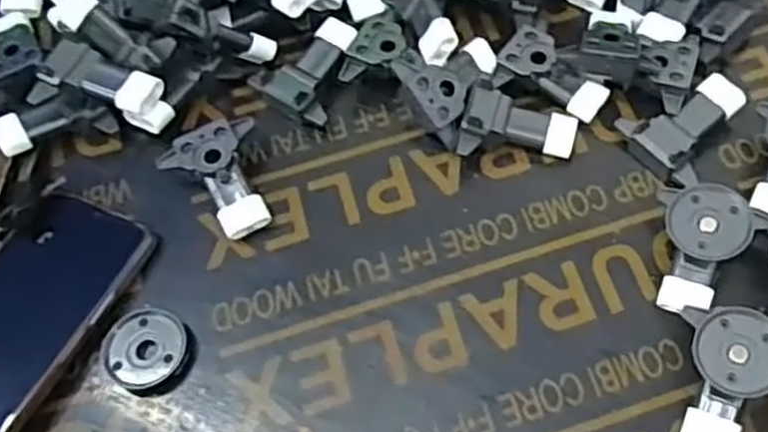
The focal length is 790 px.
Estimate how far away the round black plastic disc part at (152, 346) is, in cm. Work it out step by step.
Edges: (101, 350), (192, 350)
Real size ≈ 4.7 cm
Apparent size = 192 − 101 = 91 px
Distance = focal length × real size ÷ apparent size = 790 × 4.7 ÷ 91 = 40.8 cm
